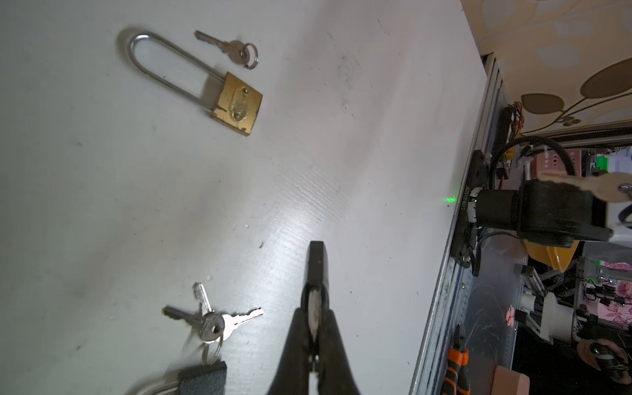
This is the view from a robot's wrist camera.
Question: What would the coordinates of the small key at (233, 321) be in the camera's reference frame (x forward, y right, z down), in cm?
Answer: (15.8, -5.9, 8.4)

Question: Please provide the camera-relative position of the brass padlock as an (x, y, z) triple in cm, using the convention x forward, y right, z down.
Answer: (14.5, -5.2, -5.4)

